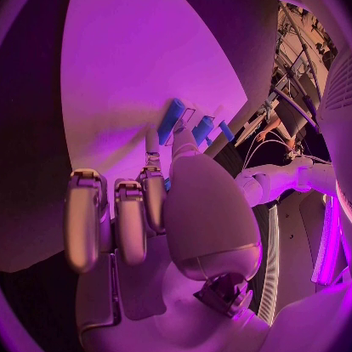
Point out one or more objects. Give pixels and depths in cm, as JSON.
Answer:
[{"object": "blue bar", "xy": [172, 120], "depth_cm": 12.1}]

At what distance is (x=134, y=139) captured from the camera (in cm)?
12.1

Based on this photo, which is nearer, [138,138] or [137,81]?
[137,81]

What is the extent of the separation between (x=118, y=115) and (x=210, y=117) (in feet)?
0.415

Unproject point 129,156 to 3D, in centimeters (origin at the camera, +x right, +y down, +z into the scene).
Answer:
(-5.9, -1.9, 13.8)

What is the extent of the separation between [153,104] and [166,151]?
0.334 ft

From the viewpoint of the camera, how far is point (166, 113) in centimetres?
12.1

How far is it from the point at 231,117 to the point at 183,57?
27.6 centimetres

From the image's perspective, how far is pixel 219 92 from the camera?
0.509 feet

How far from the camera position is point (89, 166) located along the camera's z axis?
0.100 m

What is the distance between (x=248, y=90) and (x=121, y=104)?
0.307m

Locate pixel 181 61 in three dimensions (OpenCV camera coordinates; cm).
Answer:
(0.5, -7.9, 8.0)

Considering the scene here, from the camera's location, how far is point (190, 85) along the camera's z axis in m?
0.110

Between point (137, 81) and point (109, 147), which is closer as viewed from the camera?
point (137, 81)

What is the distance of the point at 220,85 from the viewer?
142 millimetres

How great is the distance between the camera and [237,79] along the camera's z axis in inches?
6.15

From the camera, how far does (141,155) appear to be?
0.505 ft
